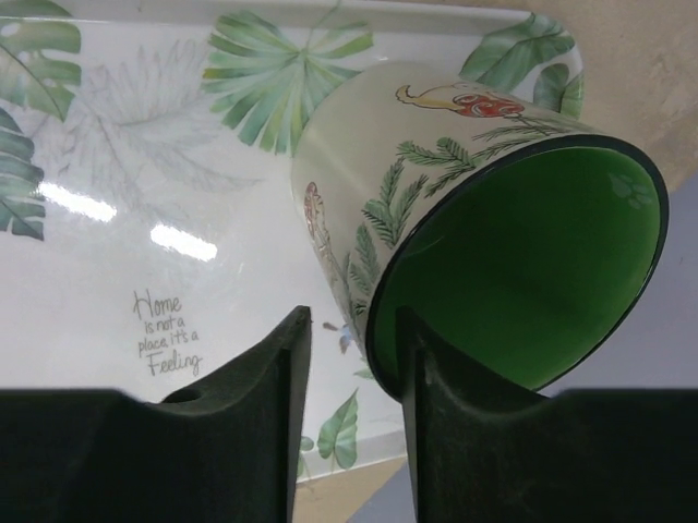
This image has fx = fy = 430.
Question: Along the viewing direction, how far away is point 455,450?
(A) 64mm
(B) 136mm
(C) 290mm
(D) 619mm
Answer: A

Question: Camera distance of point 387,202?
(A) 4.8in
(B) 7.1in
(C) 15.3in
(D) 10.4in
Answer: A

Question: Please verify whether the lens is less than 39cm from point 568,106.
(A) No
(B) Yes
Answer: B

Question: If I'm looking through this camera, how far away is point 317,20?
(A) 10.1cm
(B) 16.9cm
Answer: B

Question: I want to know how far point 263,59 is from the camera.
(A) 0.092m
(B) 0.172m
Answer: B

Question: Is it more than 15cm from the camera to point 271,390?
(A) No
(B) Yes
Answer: A

